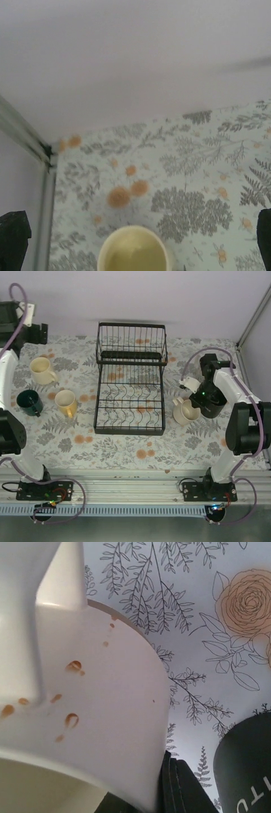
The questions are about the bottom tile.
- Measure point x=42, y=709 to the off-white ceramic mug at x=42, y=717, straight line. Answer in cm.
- 0.2 cm
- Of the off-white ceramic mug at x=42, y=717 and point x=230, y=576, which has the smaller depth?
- the off-white ceramic mug at x=42, y=717
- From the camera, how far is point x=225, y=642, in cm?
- 16.2 cm
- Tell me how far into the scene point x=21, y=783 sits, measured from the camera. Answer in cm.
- 11.7 cm
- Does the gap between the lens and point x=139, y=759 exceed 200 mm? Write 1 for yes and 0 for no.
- 0
